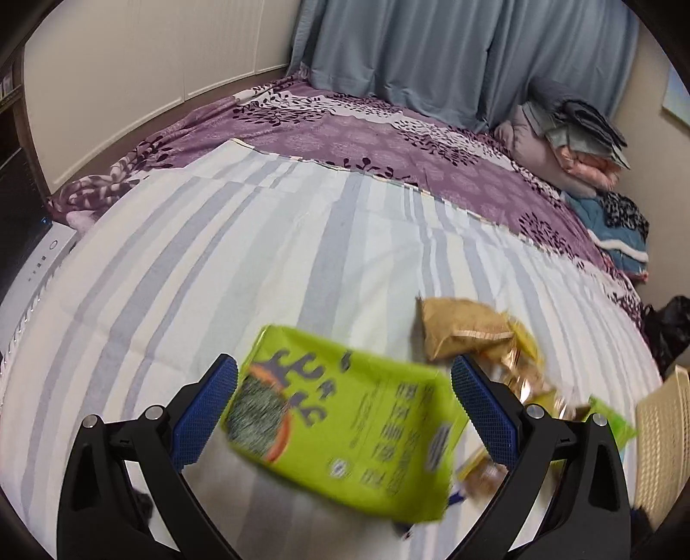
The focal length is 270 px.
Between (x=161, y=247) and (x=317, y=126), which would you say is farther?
(x=317, y=126)

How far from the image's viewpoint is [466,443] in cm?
16.6

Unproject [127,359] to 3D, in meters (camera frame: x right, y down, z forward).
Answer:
(-0.177, 0.063, 0.159)

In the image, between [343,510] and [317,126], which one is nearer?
[343,510]

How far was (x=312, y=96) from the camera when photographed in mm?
917

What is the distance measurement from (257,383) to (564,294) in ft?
1.551

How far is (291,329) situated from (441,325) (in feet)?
0.381

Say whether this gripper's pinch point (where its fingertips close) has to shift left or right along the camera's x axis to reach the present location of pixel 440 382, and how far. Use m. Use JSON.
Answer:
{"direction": "right", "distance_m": 0.052}

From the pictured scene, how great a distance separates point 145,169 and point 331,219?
1.424ft

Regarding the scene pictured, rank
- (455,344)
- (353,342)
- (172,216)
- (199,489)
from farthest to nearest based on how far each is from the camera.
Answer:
(172,216)
(353,342)
(455,344)
(199,489)

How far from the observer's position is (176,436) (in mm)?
58

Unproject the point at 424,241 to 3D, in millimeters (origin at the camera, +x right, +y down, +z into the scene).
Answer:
(108, -55, 333)

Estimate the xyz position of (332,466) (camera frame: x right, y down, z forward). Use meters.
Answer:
(-0.005, 0.096, 0.114)

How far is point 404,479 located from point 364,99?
1332 millimetres

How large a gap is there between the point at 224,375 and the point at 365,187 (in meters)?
0.458

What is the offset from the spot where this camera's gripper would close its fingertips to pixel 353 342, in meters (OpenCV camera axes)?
(0.009, 0.014, 0.081)

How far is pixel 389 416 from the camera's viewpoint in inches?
4.93

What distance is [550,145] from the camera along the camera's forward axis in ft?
2.746

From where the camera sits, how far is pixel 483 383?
8.3cm

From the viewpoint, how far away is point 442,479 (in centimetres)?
9.9

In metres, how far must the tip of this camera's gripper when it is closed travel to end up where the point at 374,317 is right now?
0.105

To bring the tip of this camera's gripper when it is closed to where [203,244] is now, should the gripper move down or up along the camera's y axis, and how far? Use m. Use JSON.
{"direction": "up", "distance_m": 0.075}

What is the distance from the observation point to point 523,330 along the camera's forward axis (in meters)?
0.229

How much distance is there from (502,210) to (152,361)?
2.608 ft

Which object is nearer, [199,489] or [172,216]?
[199,489]

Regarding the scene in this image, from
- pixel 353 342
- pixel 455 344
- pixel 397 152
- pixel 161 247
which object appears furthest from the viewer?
pixel 397 152

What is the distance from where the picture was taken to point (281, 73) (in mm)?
941
